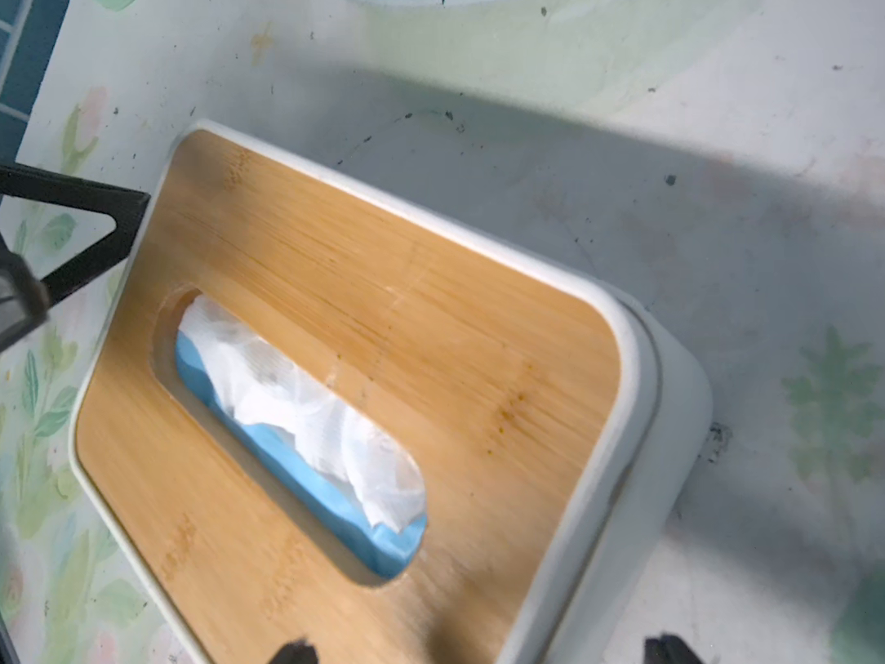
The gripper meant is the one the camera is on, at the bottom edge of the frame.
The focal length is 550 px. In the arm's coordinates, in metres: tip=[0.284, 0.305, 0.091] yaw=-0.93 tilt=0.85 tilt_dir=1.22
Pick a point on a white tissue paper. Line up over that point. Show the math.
White tissue paper: at (264, 392)
Going straight down, the gripper lands at: (470, 660)
Offset right in the picture ≈ -0.066 m
Offset up in the picture ≈ 0.048 m
Picture right, in the arm's axes = (cos(yaw), sin(yaw)) = (cos(-0.93), sin(-0.93)) = (0.598, -0.802)
Picture up, in the arm's axes = (-sin(yaw), cos(yaw)) = (0.802, 0.598)
Move = offset right · picture right + offset up · picture up = -0.066 · (0.598, -0.802) + 0.048 · (0.802, 0.598) = (-0.001, 0.082) m
Target = tip + move = (0.284, 0.305) + (-0.001, 0.082) = (0.283, 0.387) m
Distance to move = √((-0.001)² + 0.082²) = 0.082 m
Lined up before the move (within 0.02 m)? 0.082 ≥ 0.02, so no
